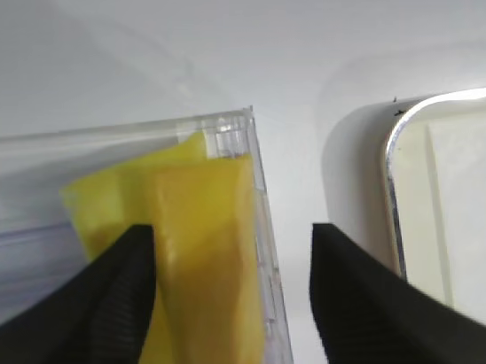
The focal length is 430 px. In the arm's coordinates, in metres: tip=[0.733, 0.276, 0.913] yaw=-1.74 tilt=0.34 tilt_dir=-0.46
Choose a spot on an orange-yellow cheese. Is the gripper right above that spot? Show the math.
Orange-yellow cheese: pixel (203, 229)
Going straight down, the gripper lands at: (230, 249)
Offset right in the image ≈ -0.008 m
Offset up in the image ≈ 0.006 m
Image right, in the arm's axes = (cos(yaw), sin(yaw)) = (cos(-1.74), sin(-1.74)) = (-0.168, -0.986)
Image up, in the arm's axes = (-sin(yaw), cos(yaw)) = (0.986, -0.168)
Move = offset right × image right + offset up × image up = -0.008 × (-0.168, -0.986) + 0.006 × (0.986, -0.168) = (0.007, 0.007) m
New position = tip + move = (0.733, 0.276) + (0.007, 0.007) = (0.740, 0.283) m
Distance to move = √(0.007² + 0.007²) = 0.010 m
Lined up (within 0.02 m)? 0.010 < 0.02, so yes
